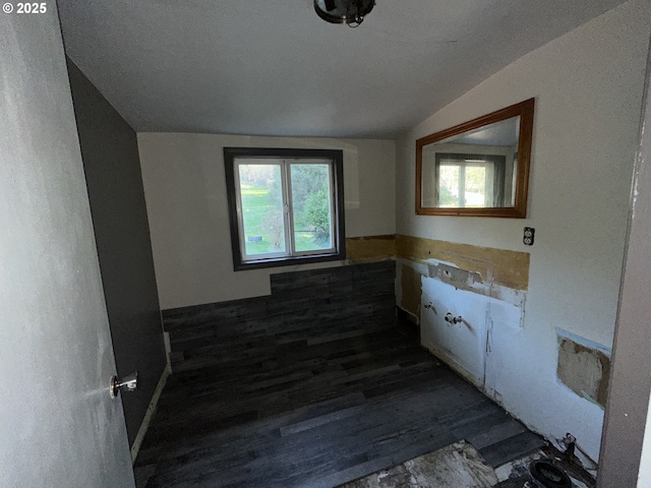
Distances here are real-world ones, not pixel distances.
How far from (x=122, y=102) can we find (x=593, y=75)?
2626mm

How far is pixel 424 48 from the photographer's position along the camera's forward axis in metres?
1.40

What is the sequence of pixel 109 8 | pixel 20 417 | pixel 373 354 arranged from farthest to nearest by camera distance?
1. pixel 373 354
2. pixel 109 8
3. pixel 20 417

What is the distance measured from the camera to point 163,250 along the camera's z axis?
2348 mm

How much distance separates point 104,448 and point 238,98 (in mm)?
1843

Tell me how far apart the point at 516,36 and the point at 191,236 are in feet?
8.70

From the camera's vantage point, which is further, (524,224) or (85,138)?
(524,224)

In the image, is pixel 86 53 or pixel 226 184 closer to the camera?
pixel 86 53

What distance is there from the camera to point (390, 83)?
5.67 feet

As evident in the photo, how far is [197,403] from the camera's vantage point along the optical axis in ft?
6.78

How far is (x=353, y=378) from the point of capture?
2277 millimetres

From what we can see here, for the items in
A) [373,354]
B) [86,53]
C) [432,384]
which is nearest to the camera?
[86,53]

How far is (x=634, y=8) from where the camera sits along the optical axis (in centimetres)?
110

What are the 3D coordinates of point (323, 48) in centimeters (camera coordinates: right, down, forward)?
(-1, -101, 135)

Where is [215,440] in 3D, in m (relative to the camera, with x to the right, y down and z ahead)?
(-0.72, 1.29, 1.72)

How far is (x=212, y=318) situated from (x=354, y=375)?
1440 millimetres

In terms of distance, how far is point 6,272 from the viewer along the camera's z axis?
40cm

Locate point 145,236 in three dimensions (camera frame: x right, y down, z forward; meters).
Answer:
(-1.49, -0.06, 2.17)

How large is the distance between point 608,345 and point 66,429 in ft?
6.79

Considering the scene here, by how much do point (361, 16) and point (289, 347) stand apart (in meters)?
2.70

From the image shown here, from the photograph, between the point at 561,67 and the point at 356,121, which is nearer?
the point at 561,67

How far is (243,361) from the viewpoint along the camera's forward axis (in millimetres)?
2602

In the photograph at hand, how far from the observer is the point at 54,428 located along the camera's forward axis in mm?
487
